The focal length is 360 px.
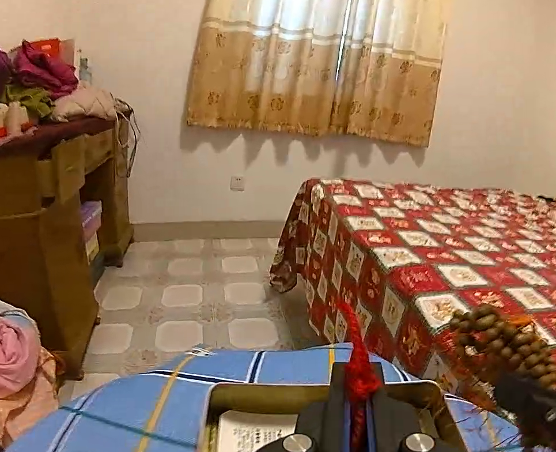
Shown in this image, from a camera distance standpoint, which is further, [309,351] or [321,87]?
[321,87]

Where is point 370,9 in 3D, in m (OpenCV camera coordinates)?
(0.465, -1.316, 1.786)

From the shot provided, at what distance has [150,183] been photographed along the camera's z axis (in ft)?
6.665

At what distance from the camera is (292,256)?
4.744ft

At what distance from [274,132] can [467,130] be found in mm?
1325

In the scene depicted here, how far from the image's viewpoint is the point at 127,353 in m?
1.188

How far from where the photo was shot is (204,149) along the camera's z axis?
6.642 feet

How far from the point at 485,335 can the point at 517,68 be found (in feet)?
9.091

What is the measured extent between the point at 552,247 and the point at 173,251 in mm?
1840

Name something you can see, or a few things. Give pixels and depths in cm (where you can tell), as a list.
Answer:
- red cord ornament (355, 346)
- open metal tin (256, 393): 27.3 cm
- beads (504, 340): 14.4 cm
- red patterned cover (492, 271): 62.5 cm

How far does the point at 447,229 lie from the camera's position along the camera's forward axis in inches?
34.25

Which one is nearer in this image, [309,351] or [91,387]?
[309,351]

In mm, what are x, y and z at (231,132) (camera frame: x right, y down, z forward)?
(-284, -542, 2017)

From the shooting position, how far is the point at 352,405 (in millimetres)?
91

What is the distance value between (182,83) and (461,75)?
1.759 meters

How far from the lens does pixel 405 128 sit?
81.79 inches

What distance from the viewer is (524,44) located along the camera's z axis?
1952mm

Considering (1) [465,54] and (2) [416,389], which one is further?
(1) [465,54]
